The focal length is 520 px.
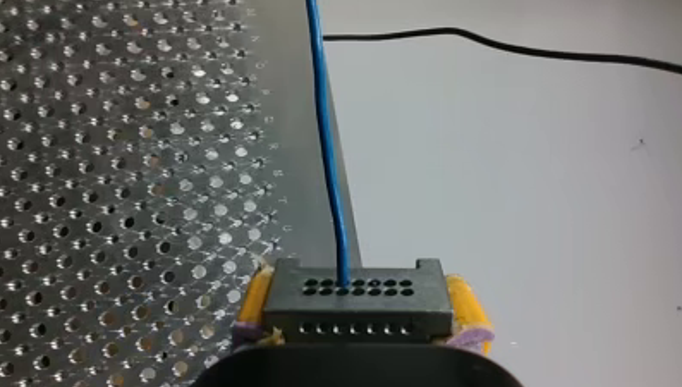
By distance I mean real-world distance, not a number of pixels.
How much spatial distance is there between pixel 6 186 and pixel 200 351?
0.534ft

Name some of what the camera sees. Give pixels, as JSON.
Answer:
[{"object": "blue cable", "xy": [328, 164]}, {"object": "connector", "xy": [356, 301]}]

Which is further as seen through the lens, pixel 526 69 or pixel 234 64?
pixel 526 69

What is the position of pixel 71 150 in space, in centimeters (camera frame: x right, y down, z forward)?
(-17.8, -2.8, 34.9)

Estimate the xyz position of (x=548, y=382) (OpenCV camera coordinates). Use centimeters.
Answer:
(16.4, 14.9, 40.0)

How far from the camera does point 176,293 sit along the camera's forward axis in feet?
1.133

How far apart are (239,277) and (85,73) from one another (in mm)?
173

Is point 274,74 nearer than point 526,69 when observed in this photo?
Yes

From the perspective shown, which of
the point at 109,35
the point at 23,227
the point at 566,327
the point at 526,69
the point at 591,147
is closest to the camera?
the point at 23,227

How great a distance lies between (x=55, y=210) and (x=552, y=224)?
1.258 ft

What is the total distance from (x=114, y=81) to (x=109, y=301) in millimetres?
148

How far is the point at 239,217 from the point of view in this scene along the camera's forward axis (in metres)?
0.363

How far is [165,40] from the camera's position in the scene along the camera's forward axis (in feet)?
1.225

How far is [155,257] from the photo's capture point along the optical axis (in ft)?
1.138

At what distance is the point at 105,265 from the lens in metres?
0.340

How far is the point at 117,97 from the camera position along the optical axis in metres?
0.359

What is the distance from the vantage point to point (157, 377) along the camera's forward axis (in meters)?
0.335

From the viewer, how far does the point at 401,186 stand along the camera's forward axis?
1.309 ft
